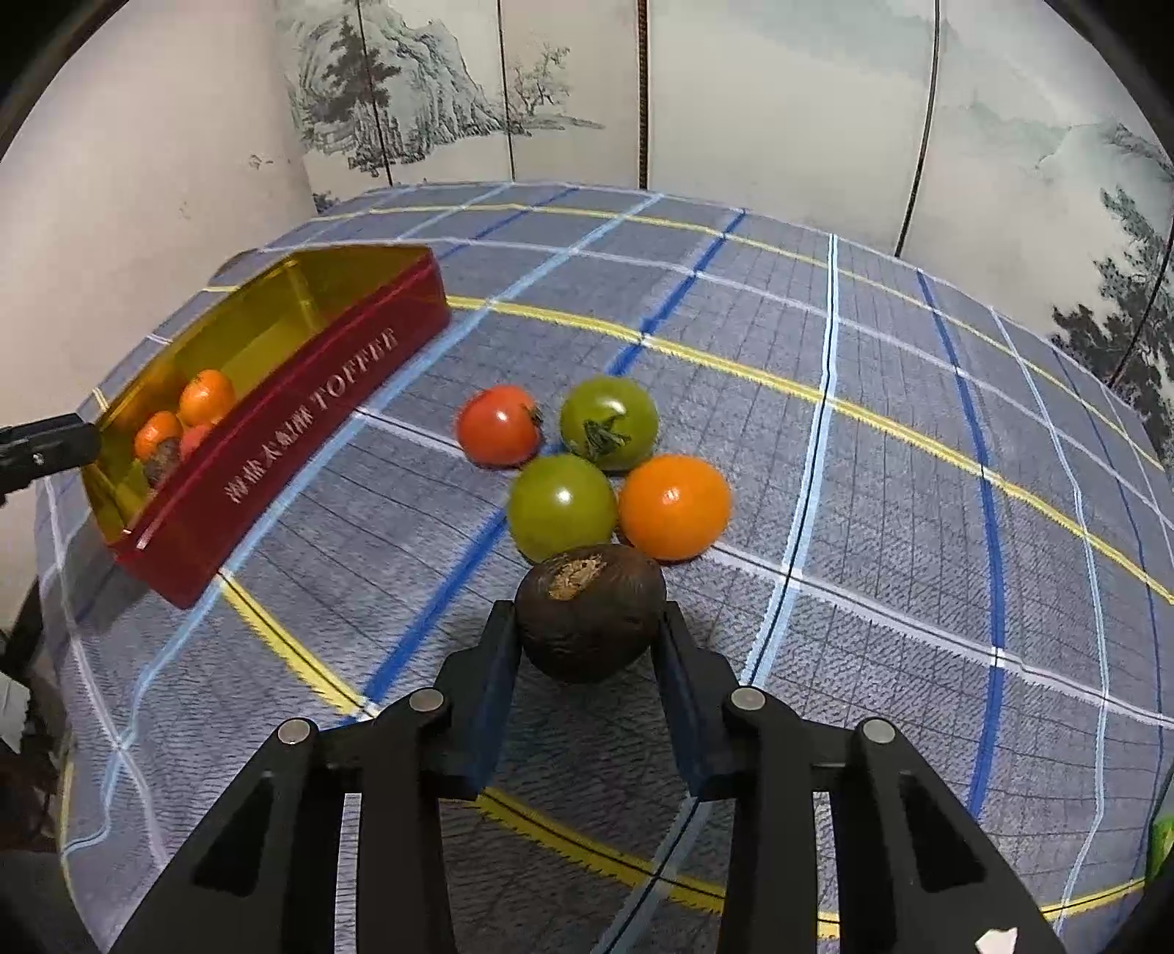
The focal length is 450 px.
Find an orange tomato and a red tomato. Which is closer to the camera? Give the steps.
Orange tomato: pixel (674, 501), depth ≈ 13.3 cm
Red tomato: pixel (499, 432), depth ≈ 16.5 cm
Depths: 13.3 < 16.5
Closer: orange tomato
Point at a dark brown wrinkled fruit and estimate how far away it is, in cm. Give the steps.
Pixel: (588, 607)
Edges: (519, 629), (666, 597)
Size in the image = √((666 - 519)² + (629 - 597)²) = 150 px
Actual size ≈ 3.7 cm
Depth = focal length · actual size / size in the image = 450 · 3.7 / 150 = 11.1 cm
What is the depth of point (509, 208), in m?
0.417
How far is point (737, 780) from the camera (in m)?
0.062
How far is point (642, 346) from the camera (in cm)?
23.2
